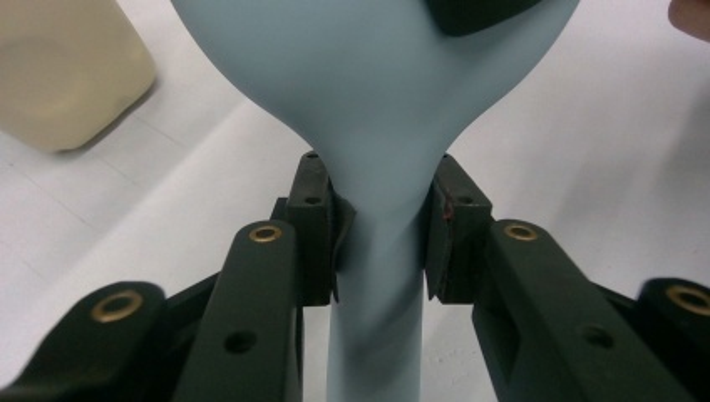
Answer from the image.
| estimated depth of the cup @ [67, 69] (centimeters) | 16.8 |
| depth to the hairbrush @ [377, 101] (centimeters) | 7.5 |
| the spot at [305, 302] z-depth (centimeters) | 8.8 |
